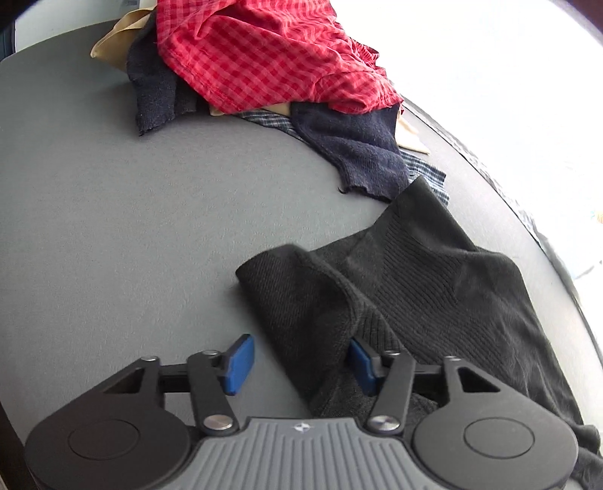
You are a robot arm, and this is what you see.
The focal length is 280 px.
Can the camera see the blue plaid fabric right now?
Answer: Yes.
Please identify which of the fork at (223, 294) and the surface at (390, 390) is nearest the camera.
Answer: Not in the image.
